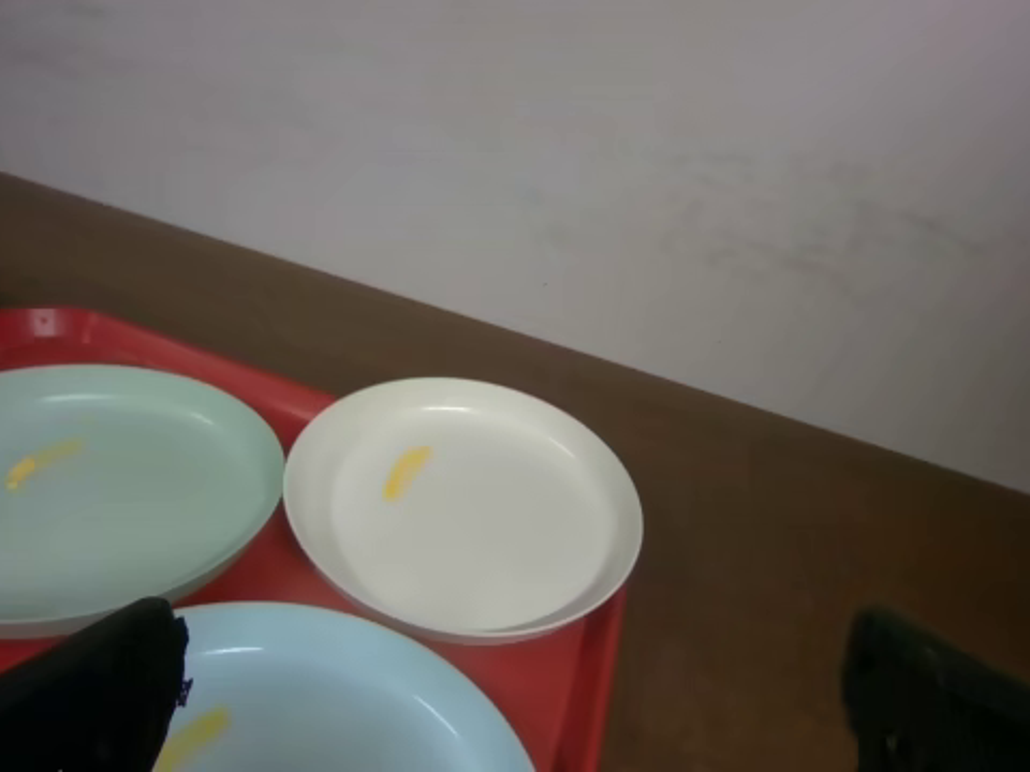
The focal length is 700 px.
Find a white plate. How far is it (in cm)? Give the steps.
Pixel: (464, 515)
Endpoints: (292, 453), (630, 565)
Apparent size = sqrt((630 - 292)^2 + (565 - 453)^2) = 356 px
True size ≈ 18.4 cm
Distance = focal length * true size / apparent size = 700 * 18.4 / 356 = 36.2 cm
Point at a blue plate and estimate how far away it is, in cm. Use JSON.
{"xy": [327, 695], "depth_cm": 27.3}
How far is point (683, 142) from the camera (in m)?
0.557
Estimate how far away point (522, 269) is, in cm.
62.6
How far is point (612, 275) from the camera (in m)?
0.612
